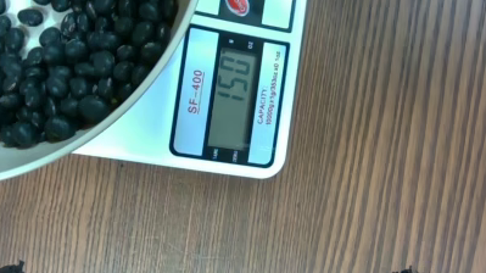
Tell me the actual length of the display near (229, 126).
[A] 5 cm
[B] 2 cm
A
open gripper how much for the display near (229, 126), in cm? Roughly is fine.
2 cm.
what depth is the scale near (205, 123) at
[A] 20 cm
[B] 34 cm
A
